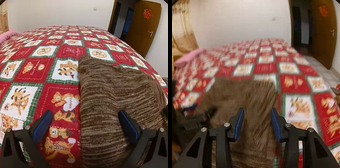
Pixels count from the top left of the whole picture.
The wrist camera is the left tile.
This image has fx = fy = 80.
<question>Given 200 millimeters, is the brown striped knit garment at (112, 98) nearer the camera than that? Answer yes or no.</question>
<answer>Yes</answer>
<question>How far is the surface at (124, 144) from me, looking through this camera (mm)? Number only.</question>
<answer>59</answer>
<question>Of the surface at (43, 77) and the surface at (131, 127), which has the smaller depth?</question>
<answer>surface at (131, 127)</answer>
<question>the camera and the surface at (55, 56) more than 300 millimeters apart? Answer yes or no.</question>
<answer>No</answer>
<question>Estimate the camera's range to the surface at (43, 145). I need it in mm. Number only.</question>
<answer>71</answer>
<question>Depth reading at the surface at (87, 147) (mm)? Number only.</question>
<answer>61</answer>
